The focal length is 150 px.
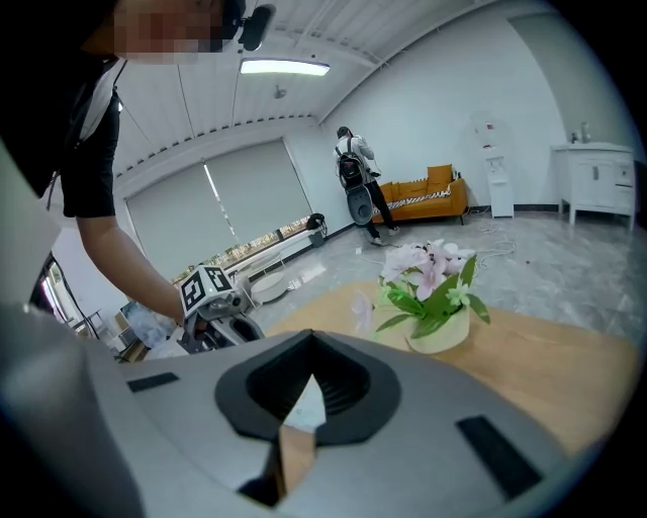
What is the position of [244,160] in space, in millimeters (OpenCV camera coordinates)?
(-1455, -1982, 2608)

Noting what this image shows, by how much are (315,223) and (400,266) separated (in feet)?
10.473

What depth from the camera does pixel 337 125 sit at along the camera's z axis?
277.1 centimetres

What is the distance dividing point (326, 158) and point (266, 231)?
225.4 centimetres

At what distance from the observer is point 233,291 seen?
28.1cm

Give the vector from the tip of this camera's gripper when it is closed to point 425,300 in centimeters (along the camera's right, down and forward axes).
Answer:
(17.0, 1.1, 8.9)

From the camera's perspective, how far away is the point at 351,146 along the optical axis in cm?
158.7

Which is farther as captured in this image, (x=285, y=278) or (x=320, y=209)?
(x=320, y=209)

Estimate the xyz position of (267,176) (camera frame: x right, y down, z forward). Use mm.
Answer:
(-1017, -1708, 2886)

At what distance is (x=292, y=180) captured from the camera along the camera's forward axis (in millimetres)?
3154

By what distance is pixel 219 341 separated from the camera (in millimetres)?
217

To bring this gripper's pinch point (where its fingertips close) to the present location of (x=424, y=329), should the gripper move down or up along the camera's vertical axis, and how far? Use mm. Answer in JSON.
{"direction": "down", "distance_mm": 55}

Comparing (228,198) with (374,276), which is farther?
(228,198)

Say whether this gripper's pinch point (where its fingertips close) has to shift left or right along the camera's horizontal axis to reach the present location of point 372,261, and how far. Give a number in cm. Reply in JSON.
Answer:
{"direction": "right", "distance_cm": 65.2}

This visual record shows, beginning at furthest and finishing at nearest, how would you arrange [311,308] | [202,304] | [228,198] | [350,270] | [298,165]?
[298,165], [228,198], [350,270], [311,308], [202,304]

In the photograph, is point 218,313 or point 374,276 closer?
point 218,313

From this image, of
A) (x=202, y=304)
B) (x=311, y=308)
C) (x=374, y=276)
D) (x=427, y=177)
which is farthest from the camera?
(x=427, y=177)

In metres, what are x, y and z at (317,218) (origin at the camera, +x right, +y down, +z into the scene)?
(0.038, -0.888, 3.296)

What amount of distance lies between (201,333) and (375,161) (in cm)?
343.9

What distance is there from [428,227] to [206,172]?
3899mm

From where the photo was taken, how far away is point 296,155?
2.978 meters

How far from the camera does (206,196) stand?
2.401 metres

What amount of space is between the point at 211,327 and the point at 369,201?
1908mm

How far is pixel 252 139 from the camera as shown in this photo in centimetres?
251.6

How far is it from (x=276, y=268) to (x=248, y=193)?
1608mm

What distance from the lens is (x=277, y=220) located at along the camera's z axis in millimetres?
3119

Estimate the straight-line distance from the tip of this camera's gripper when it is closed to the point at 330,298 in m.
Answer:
0.429
